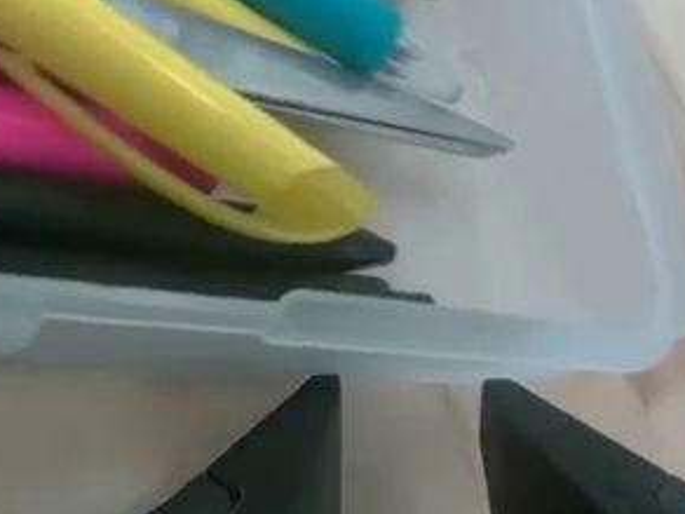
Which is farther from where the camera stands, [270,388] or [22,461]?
[270,388]

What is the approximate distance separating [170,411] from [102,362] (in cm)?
1.2

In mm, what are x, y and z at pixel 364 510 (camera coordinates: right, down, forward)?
(3, 38, 115)

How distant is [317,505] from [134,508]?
1.30 inches

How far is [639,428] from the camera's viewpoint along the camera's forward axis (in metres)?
0.156

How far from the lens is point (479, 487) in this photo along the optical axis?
0.420ft

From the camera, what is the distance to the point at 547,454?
0.261ft

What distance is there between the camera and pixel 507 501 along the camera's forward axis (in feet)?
0.302

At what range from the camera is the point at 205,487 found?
0.071 meters

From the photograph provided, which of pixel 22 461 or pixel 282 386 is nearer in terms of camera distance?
pixel 22 461

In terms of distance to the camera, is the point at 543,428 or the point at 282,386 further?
the point at 282,386

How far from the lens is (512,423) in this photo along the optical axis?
0.296 feet

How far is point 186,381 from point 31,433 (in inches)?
0.86

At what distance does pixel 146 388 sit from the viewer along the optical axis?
0.105 metres

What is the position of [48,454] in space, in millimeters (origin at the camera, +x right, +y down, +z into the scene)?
(-37, 25, 95)

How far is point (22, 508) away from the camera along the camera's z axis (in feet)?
0.300
